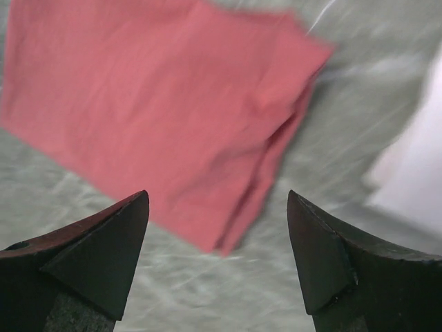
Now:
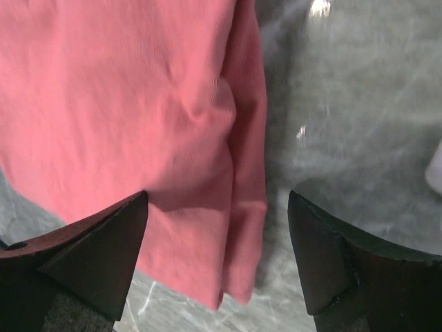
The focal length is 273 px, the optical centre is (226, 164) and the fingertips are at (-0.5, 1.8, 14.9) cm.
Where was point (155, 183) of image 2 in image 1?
[216, 143]
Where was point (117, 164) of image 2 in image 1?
[177, 125]
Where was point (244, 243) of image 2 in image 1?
[249, 203]
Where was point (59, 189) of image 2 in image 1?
[84, 133]
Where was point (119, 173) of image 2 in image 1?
[175, 132]
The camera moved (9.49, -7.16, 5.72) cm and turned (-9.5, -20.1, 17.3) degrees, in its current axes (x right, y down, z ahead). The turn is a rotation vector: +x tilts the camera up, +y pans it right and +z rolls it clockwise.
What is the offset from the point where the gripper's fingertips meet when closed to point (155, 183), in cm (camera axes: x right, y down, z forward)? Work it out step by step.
Match in image 1: (216, 143)
Lens distortion: small
With the camera's turn undone = (216, 143) rotated by (9.5, 20.1, -17.3) degrees = (301, 84)
Disparity in x = 301 - 155 = 146 px
Pixels from centre = 301 - 226 = 75 px
Depth = (focal length * move right - pixels from centre * move ahead) / disparity = (273 * 9.49 - 75 * 5.72) / 146 = (2590.77 - 429) / 146 = 2161.77 / 146 = 14.8 cm
Right of the camera = (x - centre x) * depth / focal length = (155 - 226) * 14.8 / 273 = -3.8 cm
Down from the camera = (y - centre y) * depth / focal length = (183 - 164) * 14.8 / 273 = 1.0 cm
Offset = (right, down, depth) - fingertips = (-3.8, 1.0, 14.8) - (-0.5, 1.8, 14.9) = (-3.3, -0.8, -0.1) cm
Between the fingers? maybe
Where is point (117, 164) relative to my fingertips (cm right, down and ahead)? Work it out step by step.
Match in image 1: (177, 125)
Lens distortion: small
With the camera's turn undone = (177, 125) rotated by (9.5, 20.1, -17.3) degrees = (256, 80)
Disparity in x = 256 - 117 = 139 px
Pixels from centre = 256 - 226 = 30 px
Depth = (focal length * move right - pixels from centre * move ahead) / disparity = (273 * 9.49 - 30 * 5.72) / 139 = (2590.77 - 171.6) / 139 = 2419.17 / 139 = 17.4 cm
Right of the camera = (x - centre x) * depth / focal length = (117 - 226) * 17.4 / 273 = -6.9 cm
Down from the camera = (y - centre y) * depth / focal length = (164 - 164) * 17.4 / 273 = 0.0 cm
Offset = (right, down, depth) - fingertips = (-6.9, 0.0, 17.4) - (-0.5, 1.8, 14.9) = (-6.4, -1.8, 2.5) cm
Between the fingers? no
